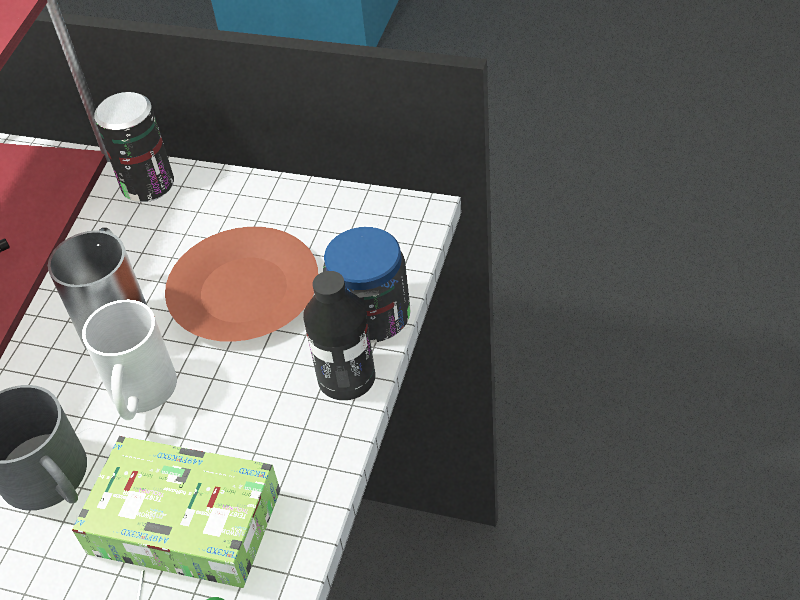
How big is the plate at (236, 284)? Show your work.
Physical span ≈ 17.0 cm
Endpoints: (166, 302), (316, 265)
Span in the image = √((316 − 166)² + (302 − 265)²) = 154 px
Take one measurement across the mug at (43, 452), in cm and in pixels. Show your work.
Physical span ≈ 11.5 cm
Endpoints: (43, 388), (43, 508)
Span in the image = 508 − 388 = 120 px
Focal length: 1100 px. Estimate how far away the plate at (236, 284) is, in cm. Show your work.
Depth = focal length × physical span ÷ span in the image = 1100 × 17.0 ÷ 154 = 121.4 cm
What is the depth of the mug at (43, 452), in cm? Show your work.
Depth = focal length × physical span ÷ span in the image = 1100 × 11.5 ÷ 120 = 105.4 cm
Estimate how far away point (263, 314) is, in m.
1.20
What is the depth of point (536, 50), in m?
2.99
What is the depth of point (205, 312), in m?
1.21
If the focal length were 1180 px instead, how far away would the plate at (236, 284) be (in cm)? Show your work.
Depth = focal length × physical span ÷ span in the image = 1180 × 17.0 ÷ 154 = 130.3 cm
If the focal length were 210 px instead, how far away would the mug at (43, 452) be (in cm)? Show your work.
Depth = focal length × physical span ÷ span in the image = 210 × 11.5 ÷ 120 = 20.1 cm
